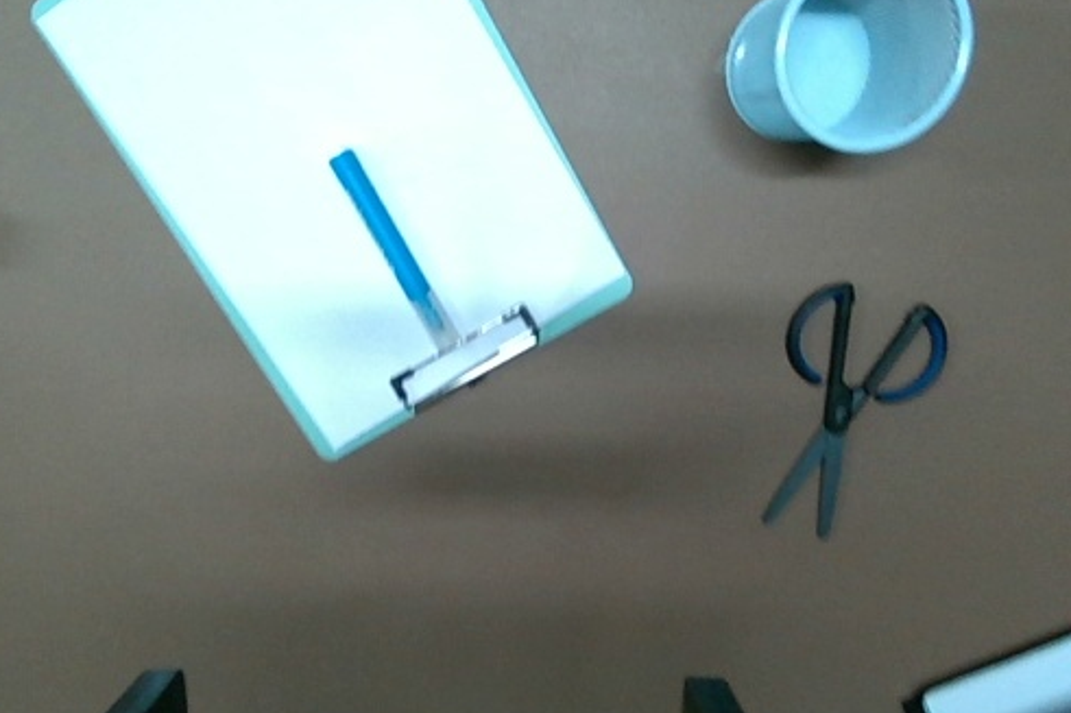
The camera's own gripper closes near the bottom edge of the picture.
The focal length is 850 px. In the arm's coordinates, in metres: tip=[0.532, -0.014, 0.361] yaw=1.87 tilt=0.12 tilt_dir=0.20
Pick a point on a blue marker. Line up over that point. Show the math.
Blue marker: pixel (345, 164)
Going straight down, the gripper lands at: (480, 354)
Offset right in the picture ≈ -0.075 m
Offset up in the picture ≈ 0.112 m
Picture right, in the arm's axes = (cos(yaw), sin(yaw)) = (cos(1.87), sin(1.87)) = (-0.295, 0.956)
Picture up, in the arm's axes = (-sin(yaw), cos(yaw)) = (-0.956, -0.295)
Move = offset right × picture right + offset up × picture up = -0.075 × (-0.295, 0.956) + 0.112 × (-0.956, -0.295) = (-0.085, -0.105) m
New position = tip + move = (0.532, -0.014) + (-0.085, -0.105) = (0.447, -0.119) m
Distance to move = √((-0.085)² + (-0.105)²) = 0.135 m
Already lined up (within 0.02 m)? 0.135 ≥ 0.02, so no
